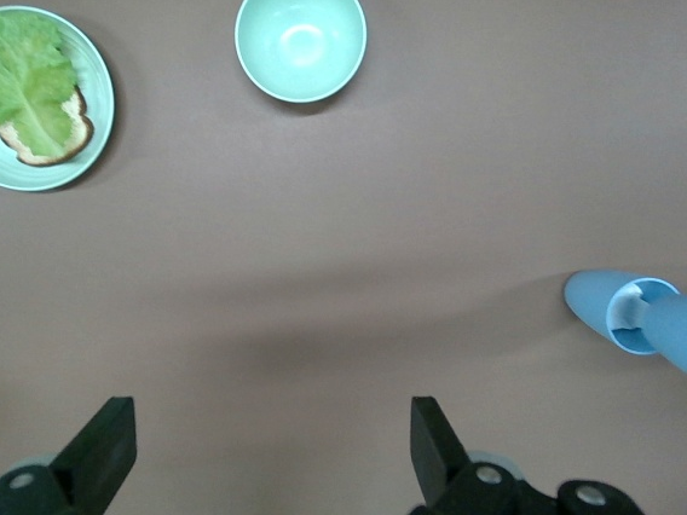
In this image, the mid-blue tapered plastic cup seen at [610, 300] sits on the gripper's right.
Along the gripper's pointing direction, the mid-blue tapered plastic cup seen at [610, 300] lies ahead of the fingertips by 12 inches.
